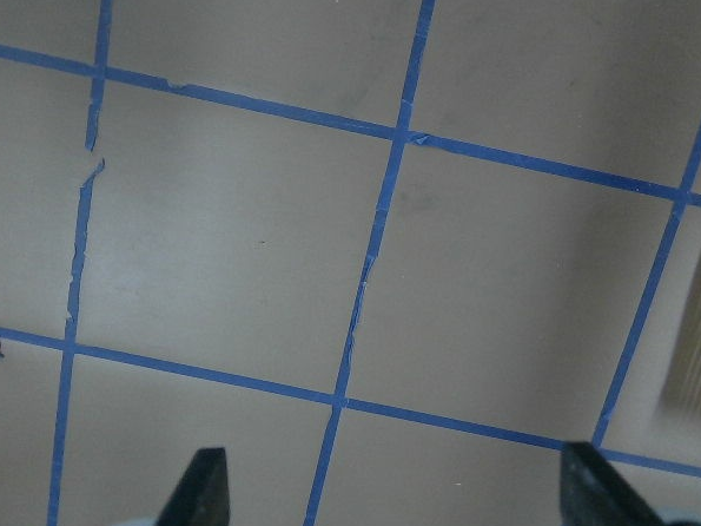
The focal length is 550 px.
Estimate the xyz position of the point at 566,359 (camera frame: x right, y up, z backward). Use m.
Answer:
(0.190, -0.084, -0.483)

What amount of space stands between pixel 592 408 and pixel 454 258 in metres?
0.189

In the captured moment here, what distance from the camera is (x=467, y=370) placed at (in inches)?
19.15

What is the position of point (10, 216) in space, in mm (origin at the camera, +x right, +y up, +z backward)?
(-288, 39, -462)

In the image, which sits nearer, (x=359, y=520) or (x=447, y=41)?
(x=447, y=41)

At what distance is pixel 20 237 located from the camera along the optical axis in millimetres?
466

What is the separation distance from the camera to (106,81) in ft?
1.428

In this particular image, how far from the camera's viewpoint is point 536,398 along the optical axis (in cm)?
49.1

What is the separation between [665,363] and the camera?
18.98 inches

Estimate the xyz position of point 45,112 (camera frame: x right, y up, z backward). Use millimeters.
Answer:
(-247, 122, -441)

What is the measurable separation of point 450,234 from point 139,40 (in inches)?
11.51

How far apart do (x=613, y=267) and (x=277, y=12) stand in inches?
13.51

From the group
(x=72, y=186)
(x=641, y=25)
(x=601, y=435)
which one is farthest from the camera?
(x=601, y=435)

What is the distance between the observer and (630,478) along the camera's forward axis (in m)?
0.508

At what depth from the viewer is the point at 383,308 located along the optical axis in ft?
1.557

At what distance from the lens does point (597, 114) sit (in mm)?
435

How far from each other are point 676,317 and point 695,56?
214 millimetres

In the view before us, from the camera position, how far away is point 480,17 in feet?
1.376

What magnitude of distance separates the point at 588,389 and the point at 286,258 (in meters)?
0.291

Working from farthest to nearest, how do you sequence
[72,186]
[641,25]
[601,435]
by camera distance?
1. [601,435]
2. [72,186]
3. [641,25]

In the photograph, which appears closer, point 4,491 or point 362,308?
point 362,308

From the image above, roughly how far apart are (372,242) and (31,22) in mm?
321

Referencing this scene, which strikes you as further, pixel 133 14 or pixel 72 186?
pixel 72 186
